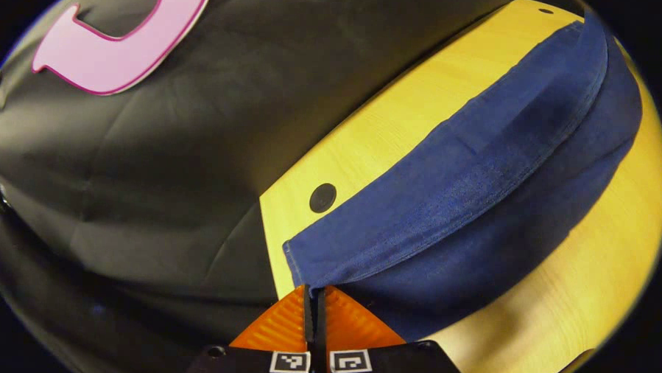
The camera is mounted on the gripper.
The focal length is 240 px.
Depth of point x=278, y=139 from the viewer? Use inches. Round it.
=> 16 inches.
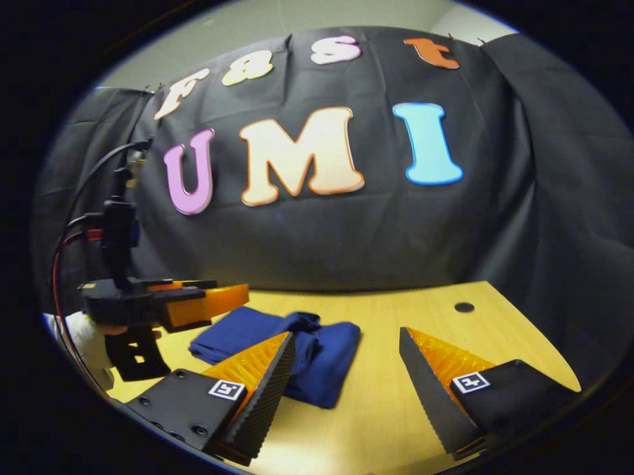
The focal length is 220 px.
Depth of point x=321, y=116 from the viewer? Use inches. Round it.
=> 21 inches.
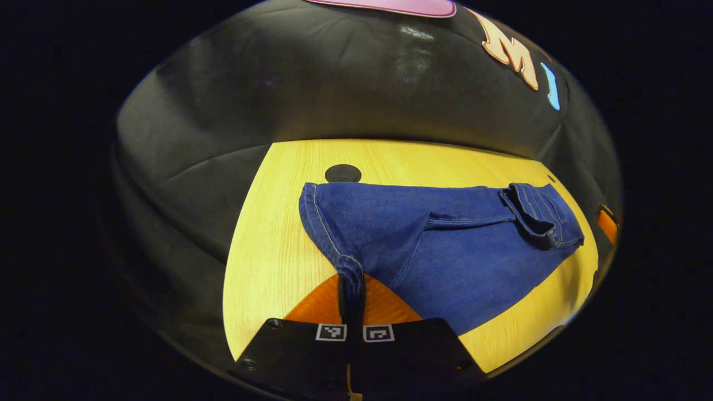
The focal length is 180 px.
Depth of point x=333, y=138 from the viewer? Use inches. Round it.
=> 13 inches.
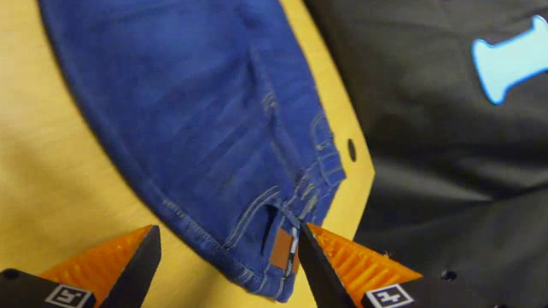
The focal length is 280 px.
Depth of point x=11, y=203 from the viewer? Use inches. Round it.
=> 4 inches.
